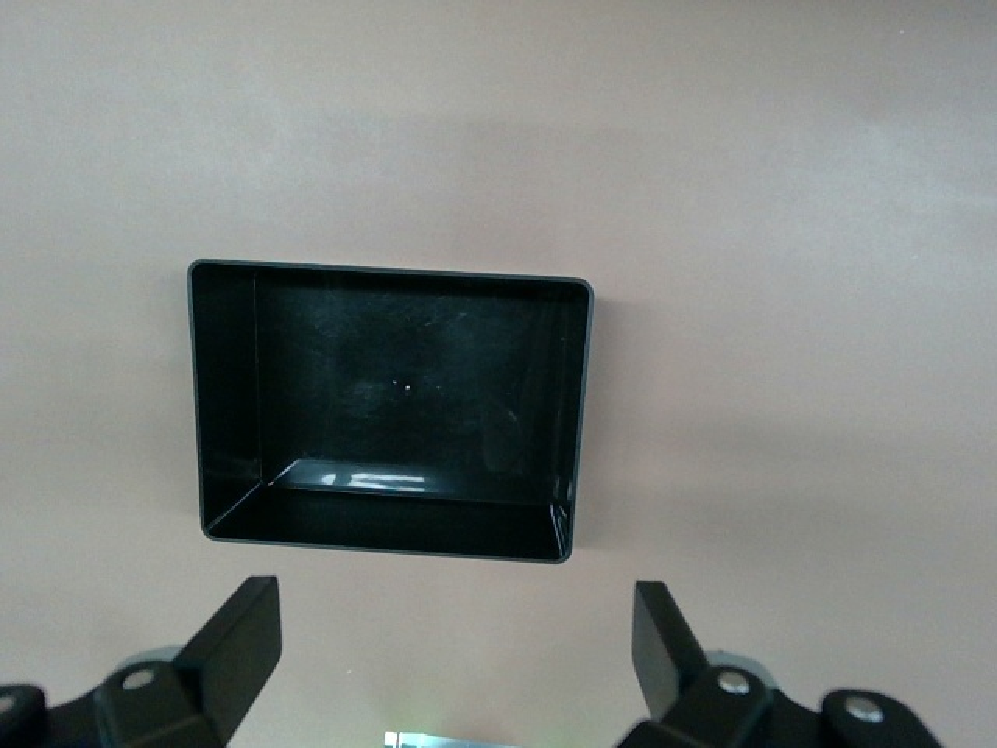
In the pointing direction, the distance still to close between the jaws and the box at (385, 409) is 42.9cm.
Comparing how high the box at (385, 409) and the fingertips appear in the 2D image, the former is higher.
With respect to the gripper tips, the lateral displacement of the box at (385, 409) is 10.0cm to the left.
